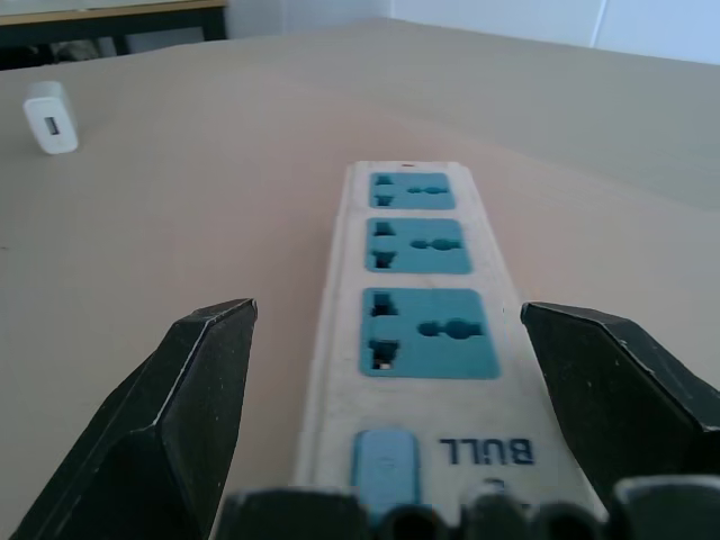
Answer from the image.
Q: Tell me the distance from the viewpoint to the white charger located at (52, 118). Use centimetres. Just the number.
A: 30.1
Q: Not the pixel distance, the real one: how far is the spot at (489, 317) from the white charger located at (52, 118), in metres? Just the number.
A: 0.328
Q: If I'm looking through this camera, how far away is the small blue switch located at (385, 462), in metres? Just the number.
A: 0.080
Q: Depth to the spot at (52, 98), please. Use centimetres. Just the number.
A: 29.5
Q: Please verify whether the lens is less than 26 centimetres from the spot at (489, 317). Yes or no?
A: yes
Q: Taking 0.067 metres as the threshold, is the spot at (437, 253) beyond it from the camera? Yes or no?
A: yes
